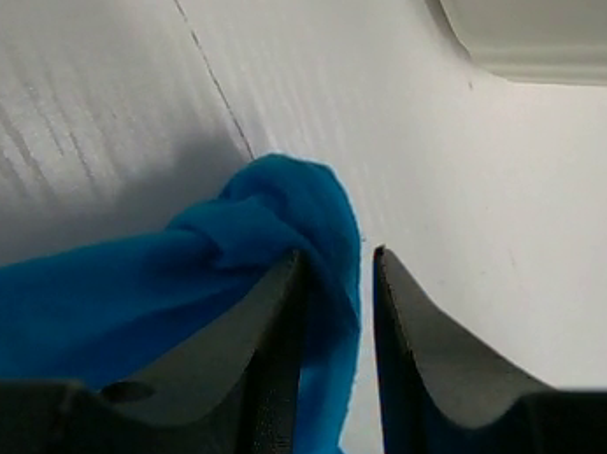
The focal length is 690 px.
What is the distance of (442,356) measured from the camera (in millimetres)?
89

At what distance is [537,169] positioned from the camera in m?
0.271

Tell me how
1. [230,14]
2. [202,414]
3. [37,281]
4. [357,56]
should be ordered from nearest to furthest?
[202,414] → [37,281] → [230,14] → [357,56]

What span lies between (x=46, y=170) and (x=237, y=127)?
0.165 ft

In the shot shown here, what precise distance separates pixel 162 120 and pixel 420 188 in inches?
3.84

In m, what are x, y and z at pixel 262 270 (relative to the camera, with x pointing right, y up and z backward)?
(-0.010, -0.010, -0.166)

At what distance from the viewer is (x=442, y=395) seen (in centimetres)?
7.4

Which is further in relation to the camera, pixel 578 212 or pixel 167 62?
pixel 578 212

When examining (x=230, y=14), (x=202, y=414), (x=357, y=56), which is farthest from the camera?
(x=357, y=56)

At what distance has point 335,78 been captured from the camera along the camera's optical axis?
0.202 meters

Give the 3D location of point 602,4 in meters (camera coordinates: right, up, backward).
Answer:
(0.077, 0.058, -0.168)

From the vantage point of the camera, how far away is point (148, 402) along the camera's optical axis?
0.242 feet

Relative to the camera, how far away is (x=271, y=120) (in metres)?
0.188

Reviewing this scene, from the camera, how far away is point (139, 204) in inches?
6.56

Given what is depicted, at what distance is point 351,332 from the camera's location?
17.2 centimetres

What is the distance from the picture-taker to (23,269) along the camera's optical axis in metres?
0.146

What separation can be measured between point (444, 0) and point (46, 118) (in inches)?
4.89

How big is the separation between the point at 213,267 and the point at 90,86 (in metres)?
0.050

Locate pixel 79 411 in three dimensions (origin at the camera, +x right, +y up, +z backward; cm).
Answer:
(-1.1, -0.9, -3.6)

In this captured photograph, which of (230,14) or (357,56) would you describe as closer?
(230,14)

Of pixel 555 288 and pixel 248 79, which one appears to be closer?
pixel 248 79

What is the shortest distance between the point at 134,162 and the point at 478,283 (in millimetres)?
143

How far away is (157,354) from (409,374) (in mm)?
91
